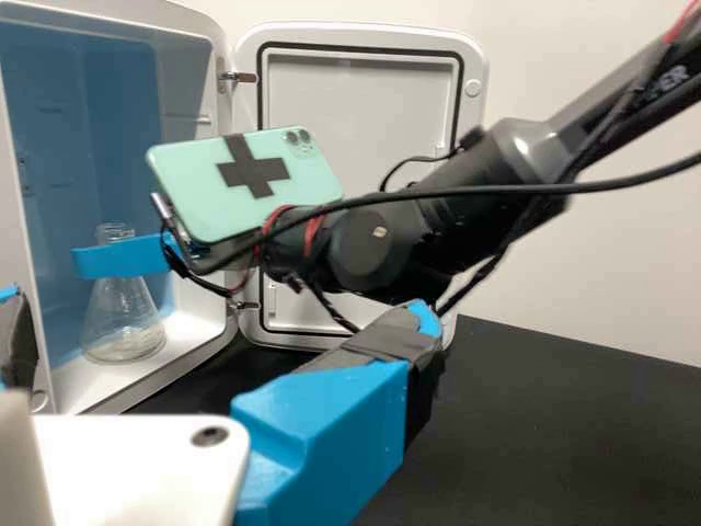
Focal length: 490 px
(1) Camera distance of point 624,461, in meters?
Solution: about 0.451 m
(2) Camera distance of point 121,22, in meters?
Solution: about 0.399 m
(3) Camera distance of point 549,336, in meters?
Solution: about 0.684 m
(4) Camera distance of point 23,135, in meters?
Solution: about 0.533 m
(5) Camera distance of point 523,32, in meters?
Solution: about 0.628 m
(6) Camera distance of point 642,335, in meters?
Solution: about 0.672 m
